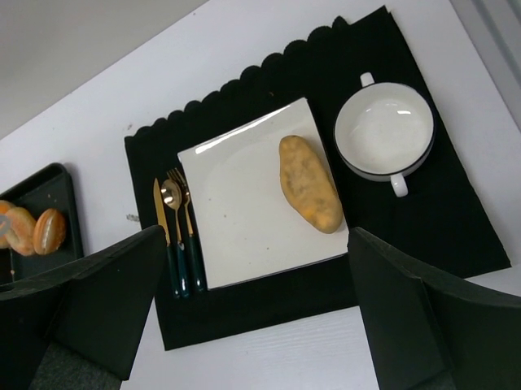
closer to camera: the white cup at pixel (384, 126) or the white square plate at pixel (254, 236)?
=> the white cup
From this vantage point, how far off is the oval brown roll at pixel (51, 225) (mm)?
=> 570mm
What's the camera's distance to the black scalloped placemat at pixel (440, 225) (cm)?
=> 35.5cm
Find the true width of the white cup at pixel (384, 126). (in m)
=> 0.107m
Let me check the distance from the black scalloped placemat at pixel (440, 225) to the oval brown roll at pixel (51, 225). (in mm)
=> 622mm
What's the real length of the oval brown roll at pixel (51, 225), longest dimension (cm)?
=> 8.0cm
